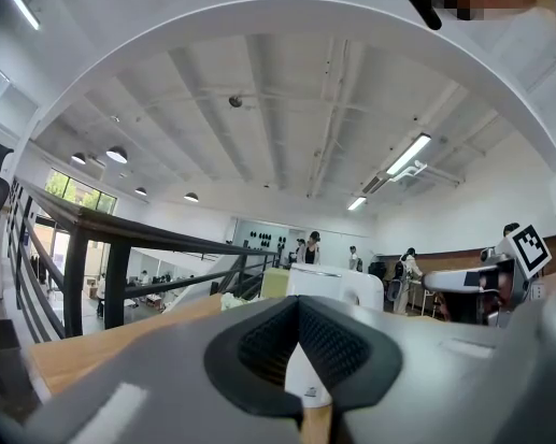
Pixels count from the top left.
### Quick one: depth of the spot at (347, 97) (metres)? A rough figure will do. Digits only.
2.0

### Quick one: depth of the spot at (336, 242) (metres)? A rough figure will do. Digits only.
6.2

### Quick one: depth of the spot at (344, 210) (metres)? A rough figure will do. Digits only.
6.5

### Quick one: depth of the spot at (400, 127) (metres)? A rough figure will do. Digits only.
2.3

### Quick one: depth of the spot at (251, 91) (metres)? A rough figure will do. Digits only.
2.7

